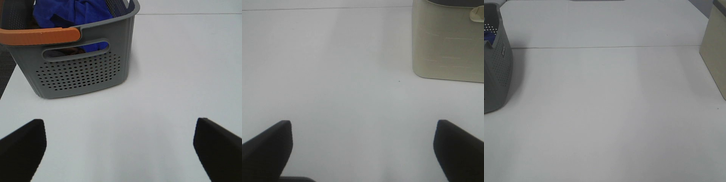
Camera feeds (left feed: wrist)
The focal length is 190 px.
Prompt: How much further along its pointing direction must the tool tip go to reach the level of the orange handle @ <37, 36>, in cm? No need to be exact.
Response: 20 cm

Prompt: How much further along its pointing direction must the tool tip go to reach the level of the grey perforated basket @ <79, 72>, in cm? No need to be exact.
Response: 27 cm

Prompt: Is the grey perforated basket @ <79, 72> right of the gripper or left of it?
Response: Left

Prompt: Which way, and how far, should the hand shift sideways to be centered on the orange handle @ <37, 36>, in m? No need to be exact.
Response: Left 0.12 m

